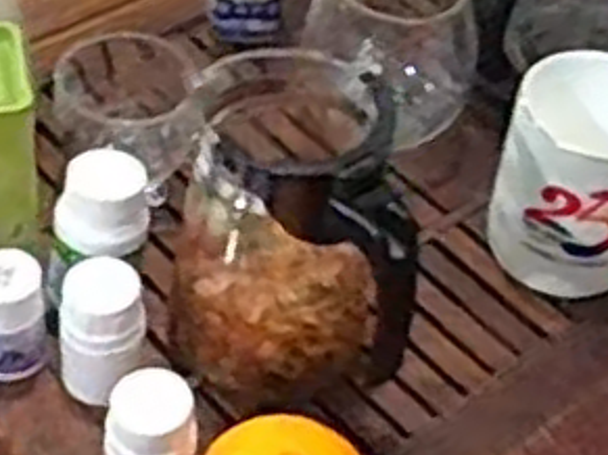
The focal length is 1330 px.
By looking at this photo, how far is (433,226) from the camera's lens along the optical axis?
2.315 ft

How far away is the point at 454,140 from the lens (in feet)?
2.459

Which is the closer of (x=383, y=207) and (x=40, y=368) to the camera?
(x=383, y=207)

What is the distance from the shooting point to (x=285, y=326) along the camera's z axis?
58.1 centimetres

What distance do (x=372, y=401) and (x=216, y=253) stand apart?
103mm

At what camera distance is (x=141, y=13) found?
78.7 centimetres

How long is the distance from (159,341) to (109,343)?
71mm

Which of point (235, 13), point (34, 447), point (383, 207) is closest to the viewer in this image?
point (383, 207)

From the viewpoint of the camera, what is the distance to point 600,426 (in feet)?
2.028

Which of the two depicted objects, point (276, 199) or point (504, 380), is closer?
point (276, 199)

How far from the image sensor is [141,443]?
0.520 meters

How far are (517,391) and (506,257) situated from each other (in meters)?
0.082

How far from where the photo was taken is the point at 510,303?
67.0 cm

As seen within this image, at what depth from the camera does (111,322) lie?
22.25 inches

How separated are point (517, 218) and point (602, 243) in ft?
0.141

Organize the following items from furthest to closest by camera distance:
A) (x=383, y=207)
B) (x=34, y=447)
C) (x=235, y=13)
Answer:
(x=235, y=13) > (x=34, y=447) > (x=383, y=207)

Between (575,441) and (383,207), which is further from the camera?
(575,441)

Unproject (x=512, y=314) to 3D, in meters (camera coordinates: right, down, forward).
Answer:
(0.105, 0.043, 0.667)

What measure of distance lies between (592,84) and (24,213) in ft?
0.944

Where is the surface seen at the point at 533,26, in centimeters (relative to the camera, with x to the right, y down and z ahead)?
(13.5, -11.8, 77.7)

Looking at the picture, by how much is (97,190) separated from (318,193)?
118 mm

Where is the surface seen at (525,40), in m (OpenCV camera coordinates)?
(0.128, -0.108, 0.769)

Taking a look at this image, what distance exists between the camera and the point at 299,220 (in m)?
0.535
